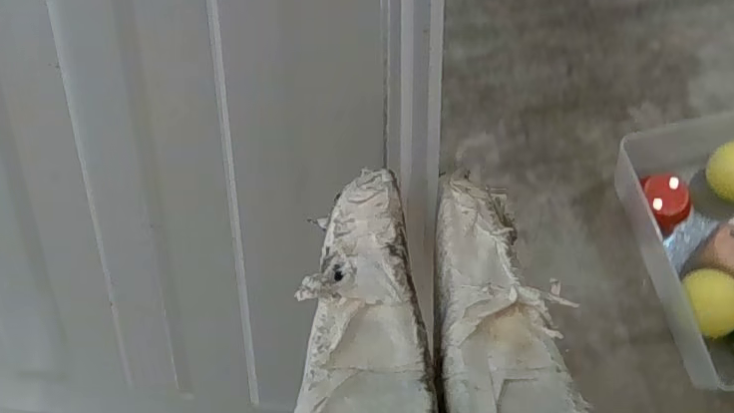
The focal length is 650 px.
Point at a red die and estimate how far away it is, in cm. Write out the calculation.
Location: (665, 191)
Opposite edges: (658, 175), (679, 222)
Span in pixels = √((679 - 658)² + (222 - 175)²) = 51 px
Physical span ≈ 5.3 cm
Distance from the camera = focal length · physical span / span in pixels = 650 · 5.3 / 51 = 67.5 cm
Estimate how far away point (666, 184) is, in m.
0.661
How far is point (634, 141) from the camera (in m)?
0.660
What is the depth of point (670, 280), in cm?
61.9
